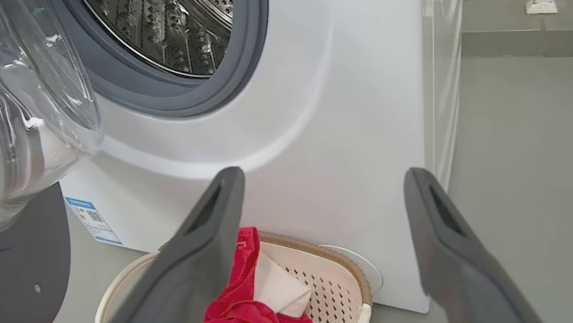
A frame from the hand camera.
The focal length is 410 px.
Distance (the machine seen at (353, 64), point (426, 114)): 8 centimetres
camera range gap point (93, 240) over point (534, 173): 11 centimetres
estimated depth of the machine seen at (353, 64): 33 centimetres
d_depth(point (526, 83), point (426, 114)): 57 centimetres
far object point (317, 130) vs point (430, 28): point (317, 130)
point (184, 173) distance from viewpoint: 53 centimetres
